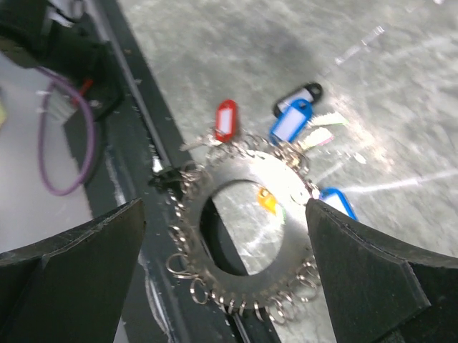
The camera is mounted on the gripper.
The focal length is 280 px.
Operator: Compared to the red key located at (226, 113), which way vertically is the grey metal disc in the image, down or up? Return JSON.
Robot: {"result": "down"}
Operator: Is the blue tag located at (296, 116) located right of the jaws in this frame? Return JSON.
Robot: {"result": true}
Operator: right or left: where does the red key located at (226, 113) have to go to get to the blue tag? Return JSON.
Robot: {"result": "right"}
